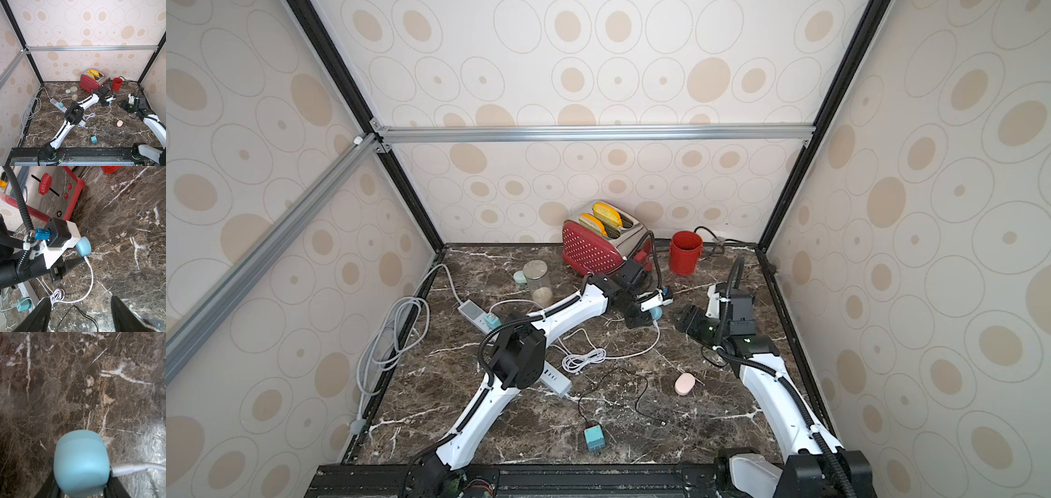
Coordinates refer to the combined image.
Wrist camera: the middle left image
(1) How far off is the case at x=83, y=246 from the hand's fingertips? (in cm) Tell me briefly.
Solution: Estimated at 12.9 cm.
